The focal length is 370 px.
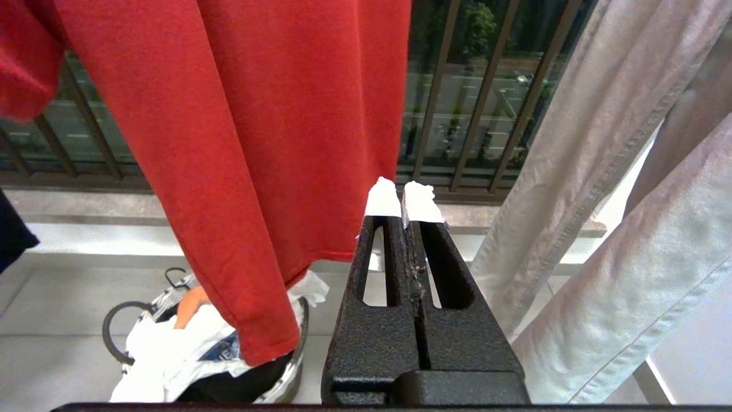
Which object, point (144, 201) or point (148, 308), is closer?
point (148, 308)

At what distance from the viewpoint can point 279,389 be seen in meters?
0.720

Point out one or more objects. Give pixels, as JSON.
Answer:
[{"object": "garment", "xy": [258, 143]}]

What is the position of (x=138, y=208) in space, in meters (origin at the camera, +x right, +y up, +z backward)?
(-0.701, 0.000, -1.108)

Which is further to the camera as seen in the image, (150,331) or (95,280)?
(95,280)

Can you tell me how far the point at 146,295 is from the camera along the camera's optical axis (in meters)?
1.226

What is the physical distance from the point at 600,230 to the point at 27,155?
5.822 feet

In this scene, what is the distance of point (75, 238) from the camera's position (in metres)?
1.228

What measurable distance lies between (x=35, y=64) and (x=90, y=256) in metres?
1.287

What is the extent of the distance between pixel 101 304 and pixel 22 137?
0.556 metres

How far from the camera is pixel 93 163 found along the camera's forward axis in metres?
1.128

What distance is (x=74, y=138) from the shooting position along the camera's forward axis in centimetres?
106.4

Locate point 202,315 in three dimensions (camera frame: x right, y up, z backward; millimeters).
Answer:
(-362, -231, -794)

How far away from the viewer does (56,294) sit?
3.964 feet

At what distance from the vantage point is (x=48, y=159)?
1.114 meters

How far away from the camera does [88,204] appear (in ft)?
3.641

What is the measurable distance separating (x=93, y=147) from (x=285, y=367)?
35.24 inches
